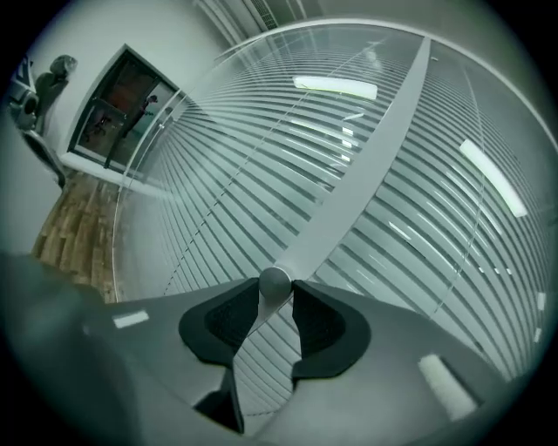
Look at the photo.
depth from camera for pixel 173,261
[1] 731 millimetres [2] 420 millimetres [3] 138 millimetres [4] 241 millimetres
[4] 241 millimetres
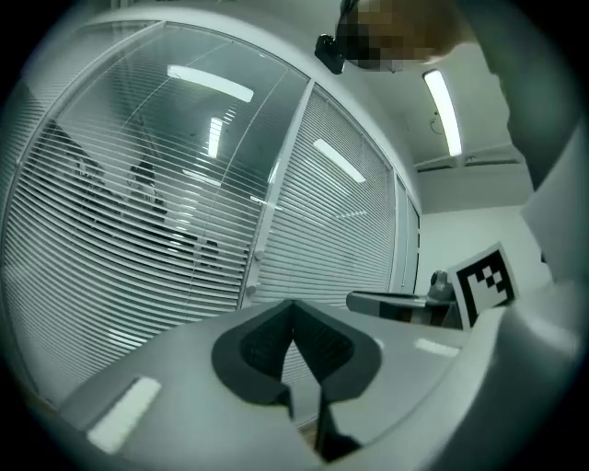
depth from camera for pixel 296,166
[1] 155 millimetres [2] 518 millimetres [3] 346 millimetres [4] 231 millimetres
[2] 518 millimetres
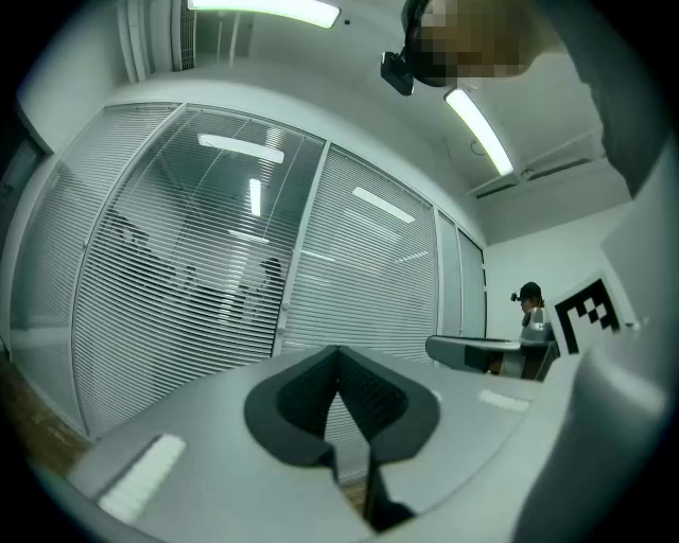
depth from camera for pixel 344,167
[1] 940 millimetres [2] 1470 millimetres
[1] 940 millimetres
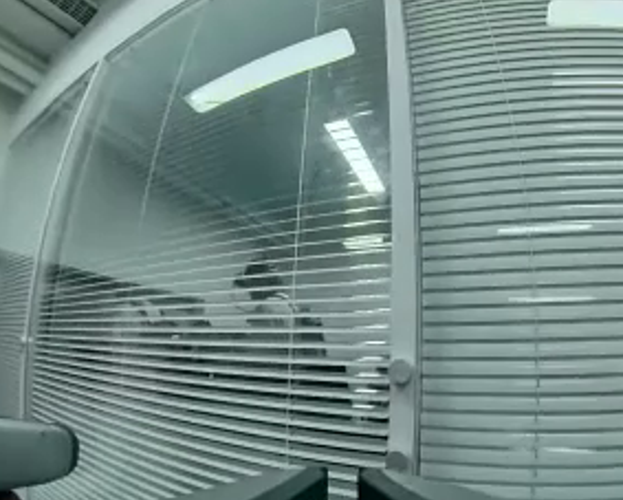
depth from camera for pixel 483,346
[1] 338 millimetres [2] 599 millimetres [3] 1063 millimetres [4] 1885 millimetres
[1] 338 millimetres
